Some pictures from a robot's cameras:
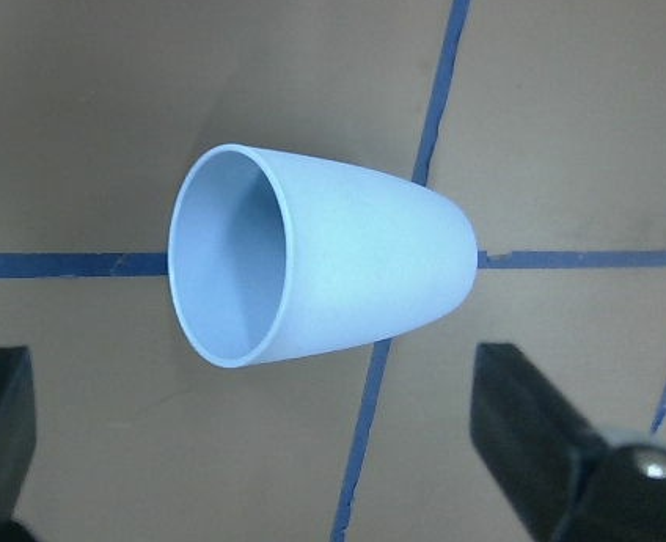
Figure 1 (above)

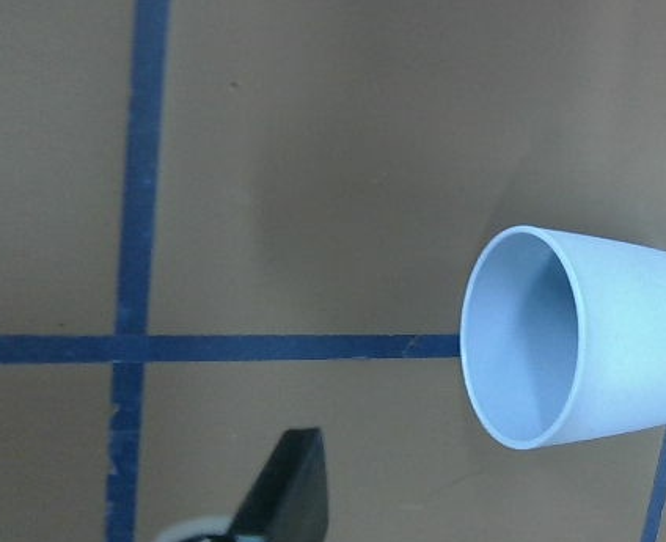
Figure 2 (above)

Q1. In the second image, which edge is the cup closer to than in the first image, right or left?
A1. right

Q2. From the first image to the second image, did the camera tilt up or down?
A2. up

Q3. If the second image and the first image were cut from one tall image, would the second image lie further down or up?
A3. up

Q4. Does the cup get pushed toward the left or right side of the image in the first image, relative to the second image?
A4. left

